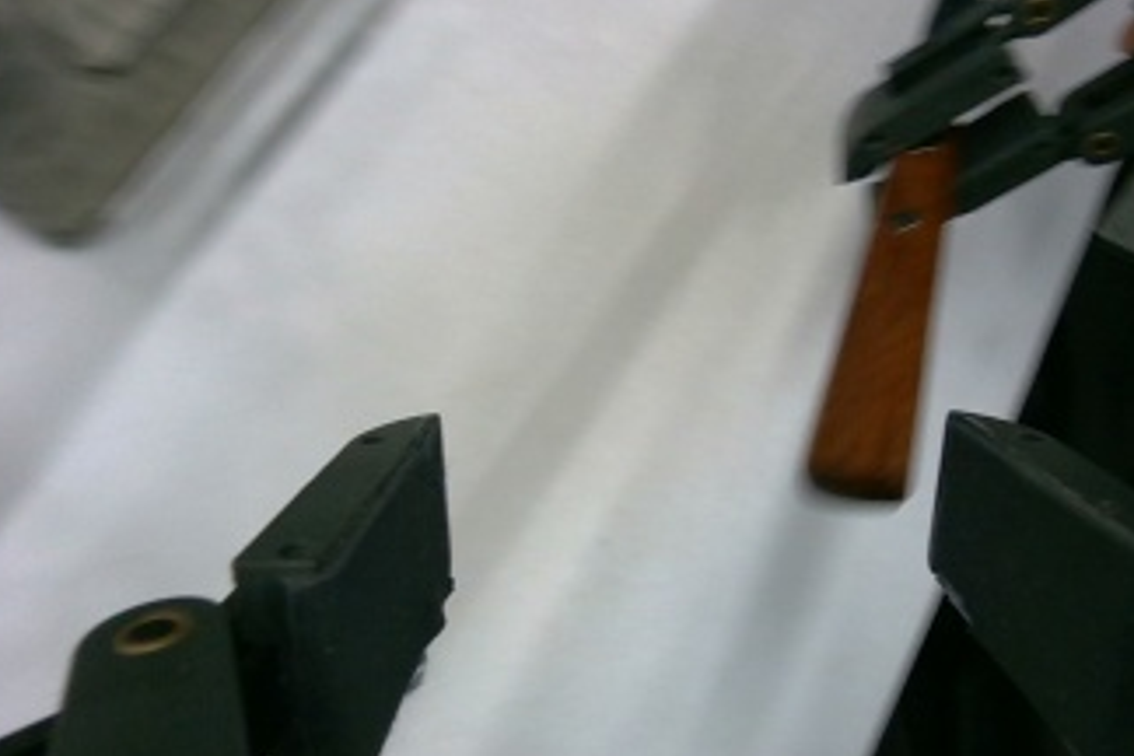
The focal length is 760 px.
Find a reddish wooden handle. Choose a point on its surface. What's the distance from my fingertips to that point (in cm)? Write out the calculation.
Where the fingertips would meet: at (697, 460), depth ≈ 11.4 cm
Reddish wooden handle: at (866, 418), depth ≈ 12.8 cm
Ahead = object depth - fingertip depth = 12.8 - 11.4 = 1.4 cm
Right of the fingertips ≈ 3.0 cm
Down from the fingertips ≈ -0.6 cm
Total distance = sqrt(ahead^2 + right^2 + down^2) = sqrt(1.4^2 + 3.0^2 + (-0.6)^2) = 3.4 cm
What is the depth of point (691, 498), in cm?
20.5
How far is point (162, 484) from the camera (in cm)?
18.6
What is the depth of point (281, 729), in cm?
6.8
